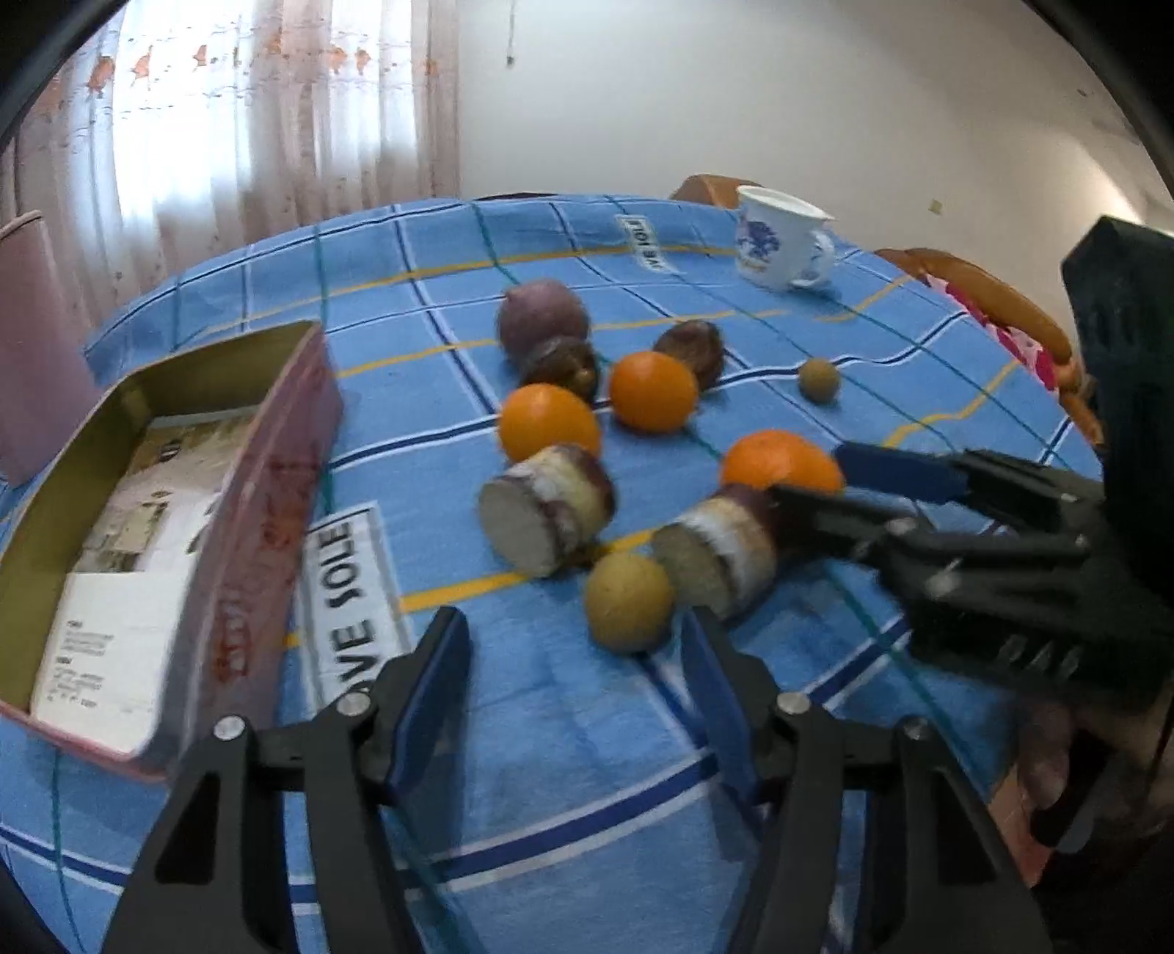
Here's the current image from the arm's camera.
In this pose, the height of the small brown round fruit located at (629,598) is 2.2 cm.
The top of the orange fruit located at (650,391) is 2.8 cm above the work surface.
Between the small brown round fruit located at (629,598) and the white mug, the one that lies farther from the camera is the white mug.
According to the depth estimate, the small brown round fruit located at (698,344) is 21.0 cm from the camera.
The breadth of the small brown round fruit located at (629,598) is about 2.4 cm.
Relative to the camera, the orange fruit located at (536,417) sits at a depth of 15.5 cm.
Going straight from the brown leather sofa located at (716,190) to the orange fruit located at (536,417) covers 147.7 cm.
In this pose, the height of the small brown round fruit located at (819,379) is 1.8 cm.
